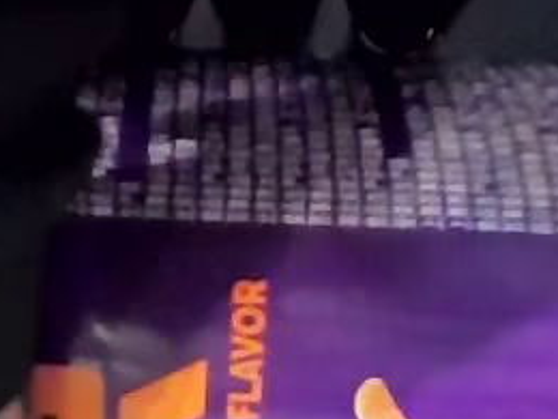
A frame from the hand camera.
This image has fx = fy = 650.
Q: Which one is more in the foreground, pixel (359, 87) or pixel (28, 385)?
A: Pixel (28, 385).
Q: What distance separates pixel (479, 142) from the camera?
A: 8.2cm.
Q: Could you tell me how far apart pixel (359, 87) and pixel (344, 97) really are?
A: 0.3cm.
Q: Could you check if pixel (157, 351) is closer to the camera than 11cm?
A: Yes.
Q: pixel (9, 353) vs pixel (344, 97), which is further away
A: Pixel (344, 97).
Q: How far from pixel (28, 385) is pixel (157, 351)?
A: 1.4cm.
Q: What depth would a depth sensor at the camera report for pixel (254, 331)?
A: 6.9cm.
